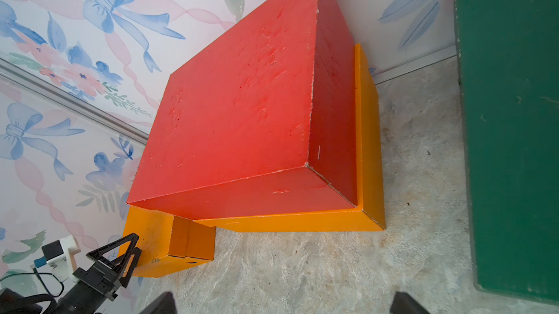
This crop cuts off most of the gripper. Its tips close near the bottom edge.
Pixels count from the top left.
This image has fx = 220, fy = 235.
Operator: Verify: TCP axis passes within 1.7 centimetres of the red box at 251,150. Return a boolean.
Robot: false
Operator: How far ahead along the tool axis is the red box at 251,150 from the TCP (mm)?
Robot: 141 millimetres
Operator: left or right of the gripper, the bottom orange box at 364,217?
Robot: right
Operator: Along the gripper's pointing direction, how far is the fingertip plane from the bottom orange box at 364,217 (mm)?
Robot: 167 millimetres
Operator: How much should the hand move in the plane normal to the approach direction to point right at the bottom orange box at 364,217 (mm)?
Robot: 92 millimetres right, then 78 millimetres down
